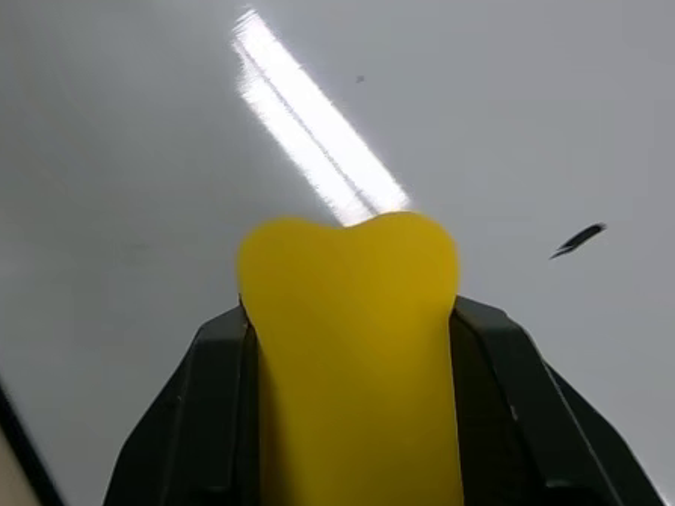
**Find the distance between pixel x=298, y=447 and the camera.
Options: 16.5 cm | 8.0 cm**
8.0 cm

**Distance of pixel x=118, y=487 relative to pixel x=467, y=420?
Options: 4.5 cm | 2.7 cm**
4.5 cm

**What's the length of the vector from pixel x=298, y=447 to pixel x=496, y=378?
Options: 2.8 cm | 10.0 cm | 5.3 cm**
2.8 cm

**Which has the lower depth value, pixel x=496, y=378 or pixel x=432, y=136?
Options: pixel x=496, y=378 | pixel x=432, y=136**
pixel x=496, y=378

**I'd like the distance from the camera to pixel x=467, y=420.
Options: 8.0 cm | 17.3 cm**
8.0 cm

